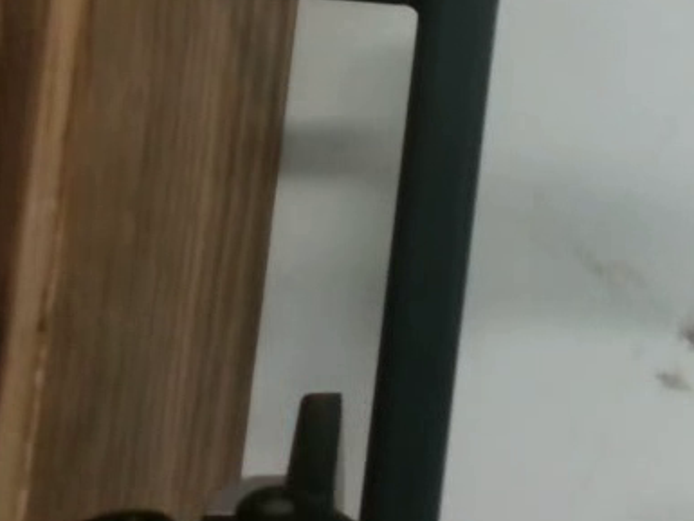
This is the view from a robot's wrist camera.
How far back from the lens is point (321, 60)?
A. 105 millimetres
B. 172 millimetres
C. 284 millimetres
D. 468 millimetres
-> C
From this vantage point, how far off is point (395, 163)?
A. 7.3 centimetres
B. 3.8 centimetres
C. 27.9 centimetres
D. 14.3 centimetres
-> C
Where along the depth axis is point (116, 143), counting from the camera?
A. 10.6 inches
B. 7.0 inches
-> B
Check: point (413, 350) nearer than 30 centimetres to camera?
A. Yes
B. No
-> A
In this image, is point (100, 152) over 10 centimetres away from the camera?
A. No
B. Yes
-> B
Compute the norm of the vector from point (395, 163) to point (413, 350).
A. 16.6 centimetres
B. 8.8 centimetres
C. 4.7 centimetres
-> B
